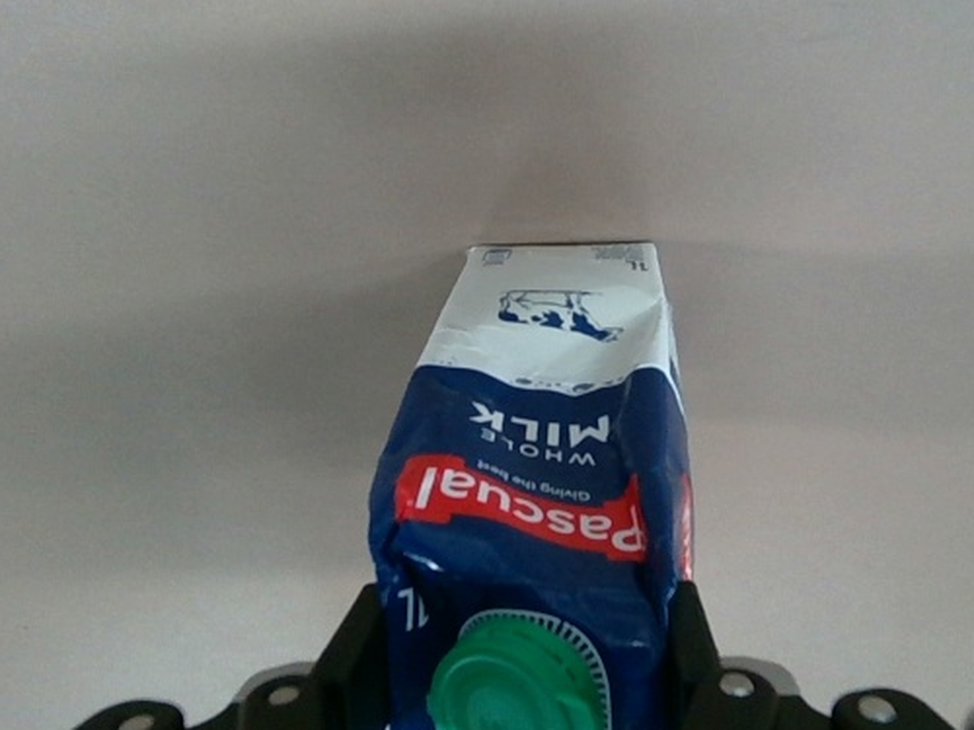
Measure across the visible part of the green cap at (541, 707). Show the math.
Actual size ≈ 3.3 cm
Edges: (427, 707), (606, 707)
Size in pixels = 606 − 427 = 179 px
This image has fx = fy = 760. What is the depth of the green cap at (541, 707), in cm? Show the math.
Depth = focal length × actual size ÷ size in pixels = 760 × 3.3 ÷ 179 = 14.0 cm
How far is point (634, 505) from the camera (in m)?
0.161
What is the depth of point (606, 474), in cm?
17.2
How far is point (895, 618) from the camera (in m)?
0.386
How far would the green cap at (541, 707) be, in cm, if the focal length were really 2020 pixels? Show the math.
Depth = focal length × actual size ÷ size in pixels = 2020 × 3.3 ÷ 179 = 37.2 cm
